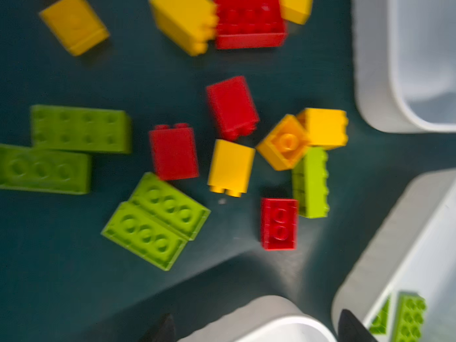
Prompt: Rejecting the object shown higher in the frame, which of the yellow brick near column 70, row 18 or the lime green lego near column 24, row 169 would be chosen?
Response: The lime green lego

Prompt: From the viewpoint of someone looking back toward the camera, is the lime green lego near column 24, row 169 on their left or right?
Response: Right

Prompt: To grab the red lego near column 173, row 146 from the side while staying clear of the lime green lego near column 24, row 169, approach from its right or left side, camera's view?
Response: Right

